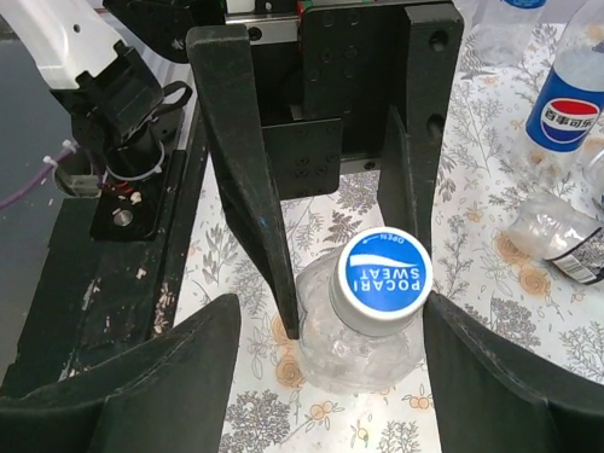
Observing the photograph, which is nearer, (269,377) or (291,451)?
(291,451)

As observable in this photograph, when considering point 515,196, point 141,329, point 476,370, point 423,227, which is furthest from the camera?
point 515,196

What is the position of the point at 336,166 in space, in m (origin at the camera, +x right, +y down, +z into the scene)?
(0.017, -0.030, 0.235)

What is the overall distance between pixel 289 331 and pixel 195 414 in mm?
98

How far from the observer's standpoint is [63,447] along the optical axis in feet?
0.177

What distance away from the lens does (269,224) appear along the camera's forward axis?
0.188 m

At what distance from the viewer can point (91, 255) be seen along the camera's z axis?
506 millimetres

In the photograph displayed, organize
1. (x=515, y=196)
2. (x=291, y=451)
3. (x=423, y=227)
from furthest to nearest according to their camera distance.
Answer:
(x=515, y=196)
(x=291, y=451)
(x=423, y=227)

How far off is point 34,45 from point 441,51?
36.3 cm

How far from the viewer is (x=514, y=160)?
20.94 inches

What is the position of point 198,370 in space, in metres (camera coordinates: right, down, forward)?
(-0.022, 0.031, 0.104)

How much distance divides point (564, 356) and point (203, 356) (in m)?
0.405

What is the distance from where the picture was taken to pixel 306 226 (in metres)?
0.503

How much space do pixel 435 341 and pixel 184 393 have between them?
67 millimetres

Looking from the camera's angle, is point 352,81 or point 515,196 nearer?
point 352,81

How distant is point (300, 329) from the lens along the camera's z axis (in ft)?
0.636

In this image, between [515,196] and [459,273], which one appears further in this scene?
[515,196]

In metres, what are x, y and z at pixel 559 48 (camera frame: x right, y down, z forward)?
(0.222, -0.153, 0.397)

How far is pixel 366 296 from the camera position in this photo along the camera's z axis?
0.136 metres

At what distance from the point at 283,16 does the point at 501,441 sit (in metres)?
0.165

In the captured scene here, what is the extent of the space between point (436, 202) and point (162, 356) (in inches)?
17.81

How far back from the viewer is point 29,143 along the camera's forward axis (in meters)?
0.604

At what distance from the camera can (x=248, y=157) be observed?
18.4 centimetres
